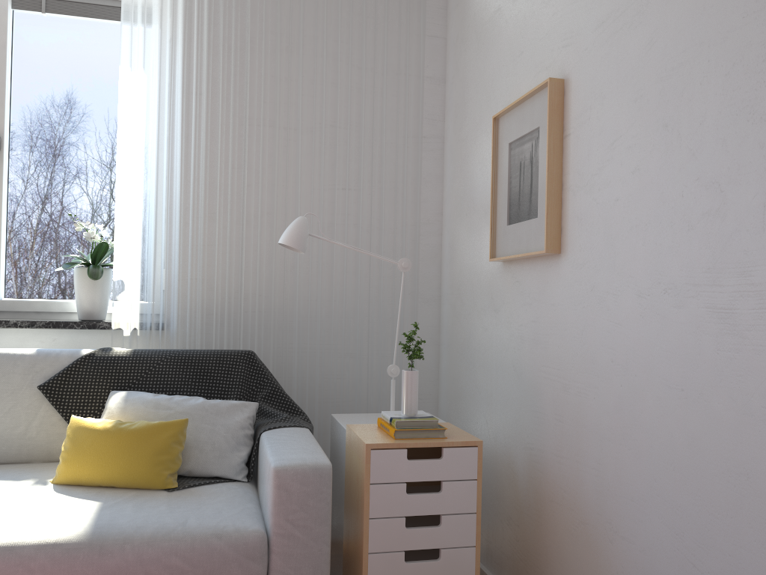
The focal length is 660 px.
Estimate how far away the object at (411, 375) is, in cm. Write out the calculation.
Edges: (414, 322), (407, 417)
Actual span ~ 29.0 cm
Span in the image = sqrt((414 - 407)**2 + (417 - 322)**2) = 95 px
Depth = focal length * actual span / span in the image = 660 * 29.0 / 95 = 201.5 cm
